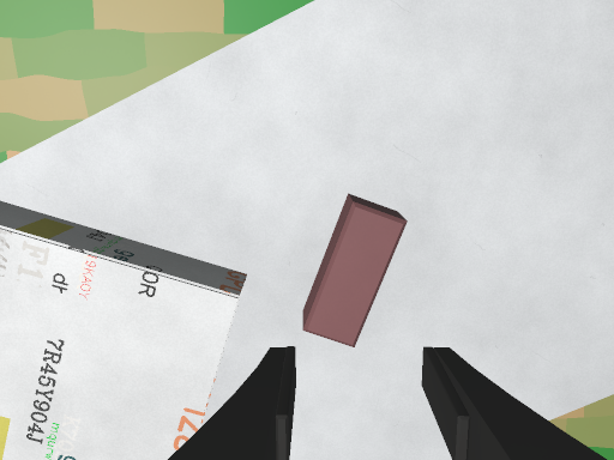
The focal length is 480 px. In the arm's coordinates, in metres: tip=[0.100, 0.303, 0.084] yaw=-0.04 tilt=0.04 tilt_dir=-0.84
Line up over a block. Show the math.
Block: at (351, 270)
Where the gripper would land: (340, 282)
Error right in the image ≈ 0.005 m
Error up in the image ≈ 0.005 m
Image right, in the arm's axes = (cos(yaw), sin(yaw)) = (cos(-0.04), sin(-0.04)) = (0.999, -0.040)
Image up, in the arm's axes = (-sin(yaw), cos(yaw)) = (0.040, 0.999)
Move = error right × image right + error up × image up = 0.005 × (0.999, -0.040) + 0.005 × (0.040, 0.999) = (0.005, 0.005) m
Target = tip + move = (0.100, 0.303) + (0.005, 0.005) = (0.105, 0.308) m
Length of the move = √(0.005² + 0.005²) = 0.007 m
Lined up before moving (within 0.02 m)? 0.007 < 0.02, so yes
